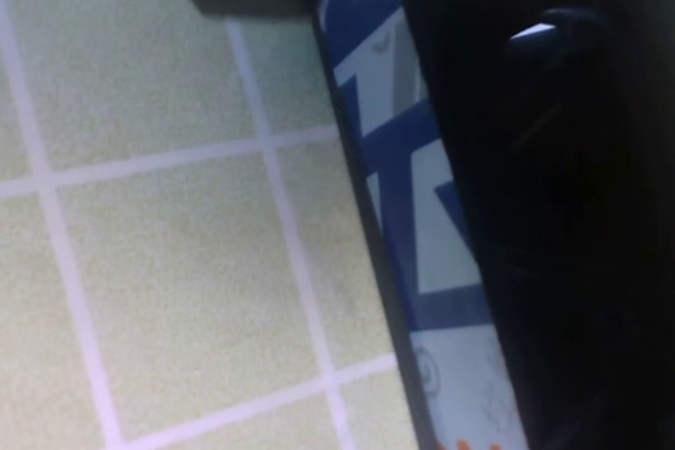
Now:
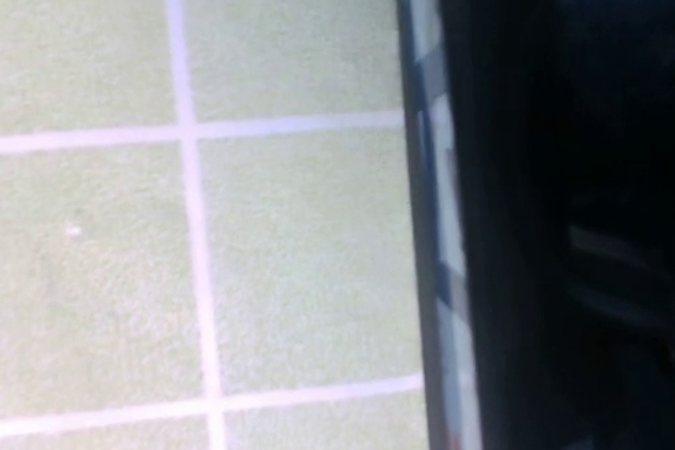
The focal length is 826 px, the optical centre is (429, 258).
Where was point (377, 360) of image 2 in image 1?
[275, 372]
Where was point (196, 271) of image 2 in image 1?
[76, 318]
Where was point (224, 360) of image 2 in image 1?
[122, 403]
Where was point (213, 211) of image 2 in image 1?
[85, 255]
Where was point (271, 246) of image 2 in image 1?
[150, 281]
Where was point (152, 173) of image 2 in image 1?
[13, 227]
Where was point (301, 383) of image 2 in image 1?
[205, 410]
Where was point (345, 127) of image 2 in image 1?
[202, 159]
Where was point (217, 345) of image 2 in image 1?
[112, 389]
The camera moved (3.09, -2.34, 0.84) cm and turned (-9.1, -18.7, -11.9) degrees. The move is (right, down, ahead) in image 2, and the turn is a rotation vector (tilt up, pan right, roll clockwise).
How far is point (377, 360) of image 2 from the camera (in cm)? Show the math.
Same point in image 1: (275, 372)
Lens distortion: small
Corrected for the turn = (275, 372) rotated by (9.1, 18.7, 11.9) degrees = (540, 234)
Parallax in x = 540 − 377 = 163 px
Pixels from centre = 540 − 429 = 111 px
Depth = (focal length × move right − pixels from centre × move ahead) / parallax = (826 × 3.09 − 111 × 0.84) / 163 = (2552.34 − 93.24) / 163 = 2459.1 / 163 = 15.1 cm
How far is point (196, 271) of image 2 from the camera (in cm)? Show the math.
Same point in image 1: (76, 318)
Lens distortion: small
Corrected for the turn = (76, 318) rotated by (9.1, 18.7, 11.9) degrees = (371, 145)
Parallax in x = 371 − 196 = 175 px
Pixels from centre = 371 − 429 = -58 px
Depth = (focal length × move right − pixels from centre × move ahead) / parallax = (826 × 3.09 − (-58) × 0.84) / 175 = (2552.34 − (-48.72)) / 175 = 2601.06 / 175 = 14.9 cm
